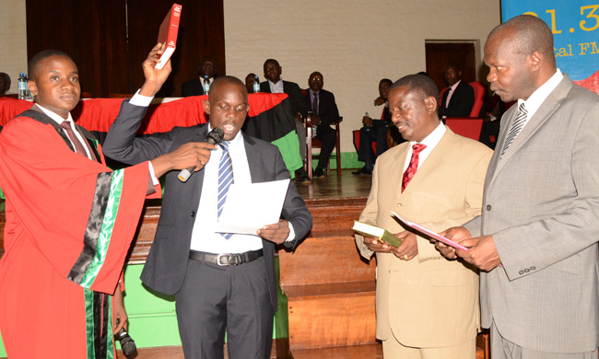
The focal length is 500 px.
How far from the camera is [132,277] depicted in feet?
10.7

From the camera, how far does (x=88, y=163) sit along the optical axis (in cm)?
180

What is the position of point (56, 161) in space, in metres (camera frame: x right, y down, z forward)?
(-0.85, -0.06, 1.74)

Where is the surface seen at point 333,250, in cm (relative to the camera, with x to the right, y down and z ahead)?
(22, 46, 322)

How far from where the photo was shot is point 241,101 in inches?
89.2

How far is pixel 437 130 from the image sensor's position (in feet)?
7.16

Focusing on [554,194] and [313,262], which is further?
[313,262]

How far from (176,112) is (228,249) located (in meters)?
2.60

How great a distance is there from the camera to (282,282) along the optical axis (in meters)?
3.16

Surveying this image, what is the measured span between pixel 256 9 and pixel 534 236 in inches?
319

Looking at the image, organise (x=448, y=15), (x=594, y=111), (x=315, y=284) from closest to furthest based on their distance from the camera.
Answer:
(x=594, y=111) < (x=315, y=284) < (x=448, y=15)

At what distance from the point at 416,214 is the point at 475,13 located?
857 centimetres

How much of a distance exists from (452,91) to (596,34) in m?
4.33

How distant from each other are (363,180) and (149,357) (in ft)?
11.6

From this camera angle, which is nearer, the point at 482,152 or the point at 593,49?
the point at 482,152

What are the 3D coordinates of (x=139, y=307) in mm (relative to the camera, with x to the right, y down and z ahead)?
(-1052, 846, 3283)

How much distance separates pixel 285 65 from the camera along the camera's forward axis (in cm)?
888

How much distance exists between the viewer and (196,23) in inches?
339

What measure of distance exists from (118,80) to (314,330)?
22.7 feet

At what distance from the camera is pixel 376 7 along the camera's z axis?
9.15 m

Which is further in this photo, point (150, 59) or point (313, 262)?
point (313, 262)

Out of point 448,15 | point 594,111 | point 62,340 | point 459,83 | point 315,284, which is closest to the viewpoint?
point 594,111

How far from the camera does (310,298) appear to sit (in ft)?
9.47
